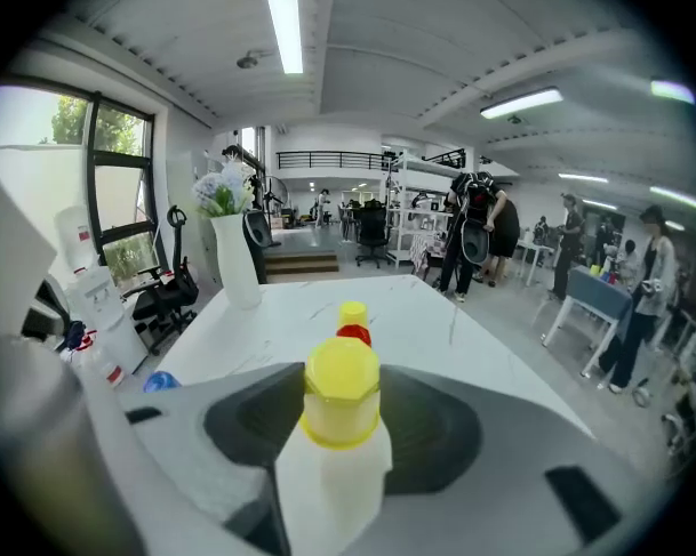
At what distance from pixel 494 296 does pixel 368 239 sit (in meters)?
2.233

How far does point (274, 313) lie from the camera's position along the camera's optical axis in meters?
0.404

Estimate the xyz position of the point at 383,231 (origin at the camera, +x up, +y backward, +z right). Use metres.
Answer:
(0.867, -3.106, 0.653)

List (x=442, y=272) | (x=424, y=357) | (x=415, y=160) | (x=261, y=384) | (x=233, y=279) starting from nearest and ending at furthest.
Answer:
(x=261, y=384), (x=424, y=357), (x=233, y=279), (x=442, y=272), (x=415, y=160)

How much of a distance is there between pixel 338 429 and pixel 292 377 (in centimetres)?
5.6

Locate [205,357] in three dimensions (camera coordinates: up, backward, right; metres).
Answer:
(-0.151, -0.252, -0.271)

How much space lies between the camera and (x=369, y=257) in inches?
125.87

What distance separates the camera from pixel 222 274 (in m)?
0.377

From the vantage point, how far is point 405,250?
3213 millimetres

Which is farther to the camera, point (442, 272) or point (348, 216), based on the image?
point (348, 216)

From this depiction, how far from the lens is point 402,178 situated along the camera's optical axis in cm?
254.5

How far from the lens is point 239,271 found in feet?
1.252

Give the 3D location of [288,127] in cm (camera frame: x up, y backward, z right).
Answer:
(459.7, -413.1, -176.6)

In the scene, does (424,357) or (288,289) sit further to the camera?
(288,289)

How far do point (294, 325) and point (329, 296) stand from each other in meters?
0.154

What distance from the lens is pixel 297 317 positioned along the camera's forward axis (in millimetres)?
392

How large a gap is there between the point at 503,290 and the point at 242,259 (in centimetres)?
325.2

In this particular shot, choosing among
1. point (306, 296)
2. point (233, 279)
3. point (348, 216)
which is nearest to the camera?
point (233, 279)

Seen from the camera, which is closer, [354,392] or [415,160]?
[354,392]

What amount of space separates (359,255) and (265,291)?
2948 millimetres

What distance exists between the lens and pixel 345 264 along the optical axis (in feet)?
10.144

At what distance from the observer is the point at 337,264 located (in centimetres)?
284.6

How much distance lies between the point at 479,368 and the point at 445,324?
133 millimetres
